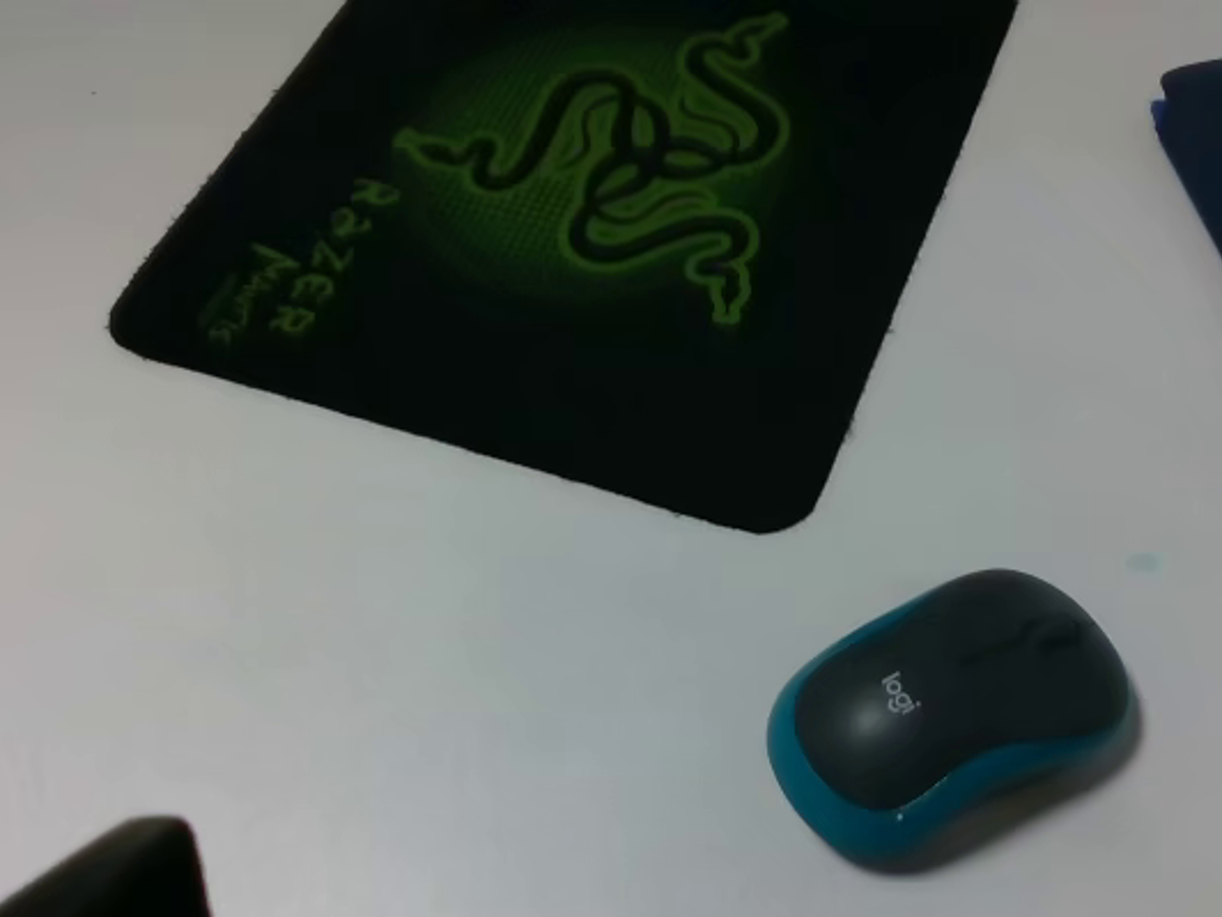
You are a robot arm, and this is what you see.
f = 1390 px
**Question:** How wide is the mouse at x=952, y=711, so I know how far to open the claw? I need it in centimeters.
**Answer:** 5.4 centimeters.

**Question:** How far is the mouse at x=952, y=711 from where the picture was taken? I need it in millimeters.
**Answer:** 337 millimeters.

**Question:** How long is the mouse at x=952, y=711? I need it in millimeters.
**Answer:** 93 millimeters.

